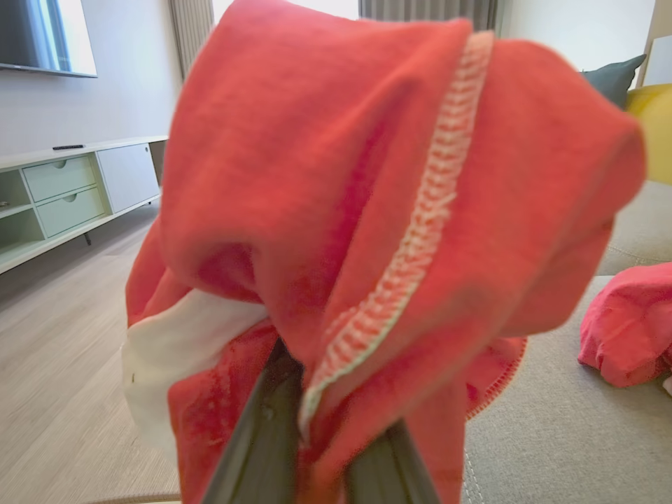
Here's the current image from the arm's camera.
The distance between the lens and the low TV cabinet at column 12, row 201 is 1.2 m.
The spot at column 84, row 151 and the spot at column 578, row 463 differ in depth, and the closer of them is the spot at column 578, row 463.
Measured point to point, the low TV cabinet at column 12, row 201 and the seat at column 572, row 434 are 1.7 m apart.
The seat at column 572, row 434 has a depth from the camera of 0.3 m.
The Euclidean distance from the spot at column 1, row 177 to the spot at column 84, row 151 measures 0.4 m.
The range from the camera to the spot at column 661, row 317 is 0.3 m.
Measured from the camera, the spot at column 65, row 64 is 1.7 m away.
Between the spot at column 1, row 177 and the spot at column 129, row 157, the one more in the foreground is the spot at column 1, row 177.
